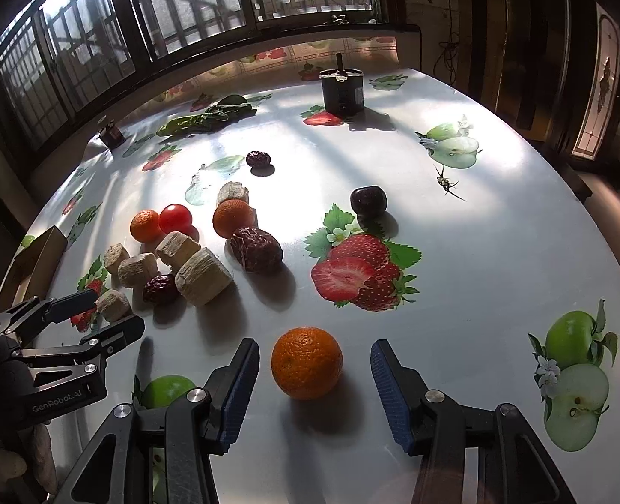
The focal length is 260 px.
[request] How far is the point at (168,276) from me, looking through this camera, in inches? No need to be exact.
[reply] That's 7 inches.
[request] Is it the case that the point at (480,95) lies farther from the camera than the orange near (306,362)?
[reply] yes
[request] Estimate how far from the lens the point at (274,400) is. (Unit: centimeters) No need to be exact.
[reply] Estimated at 12 centimeters.
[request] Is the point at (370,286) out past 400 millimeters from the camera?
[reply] no
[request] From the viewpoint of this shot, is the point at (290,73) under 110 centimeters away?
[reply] yes
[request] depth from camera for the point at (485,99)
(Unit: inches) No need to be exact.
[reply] It's about 34 inches away.
